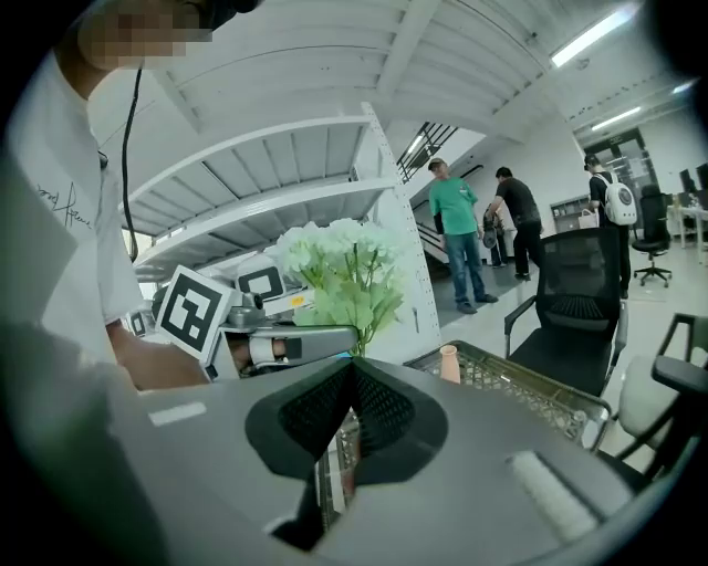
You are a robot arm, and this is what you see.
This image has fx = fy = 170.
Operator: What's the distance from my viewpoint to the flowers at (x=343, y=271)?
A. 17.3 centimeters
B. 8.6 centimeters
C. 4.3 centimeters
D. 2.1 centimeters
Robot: A
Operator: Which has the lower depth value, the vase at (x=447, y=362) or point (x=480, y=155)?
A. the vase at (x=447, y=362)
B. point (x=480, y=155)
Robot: A
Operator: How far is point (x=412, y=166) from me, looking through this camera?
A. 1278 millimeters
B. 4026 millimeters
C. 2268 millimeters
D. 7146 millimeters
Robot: B
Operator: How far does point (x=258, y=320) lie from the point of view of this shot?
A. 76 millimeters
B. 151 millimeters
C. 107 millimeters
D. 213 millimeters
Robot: B
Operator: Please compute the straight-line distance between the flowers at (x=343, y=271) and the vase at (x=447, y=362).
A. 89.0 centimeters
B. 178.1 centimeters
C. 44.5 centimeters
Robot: C
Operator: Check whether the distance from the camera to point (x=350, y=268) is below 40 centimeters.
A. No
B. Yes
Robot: B
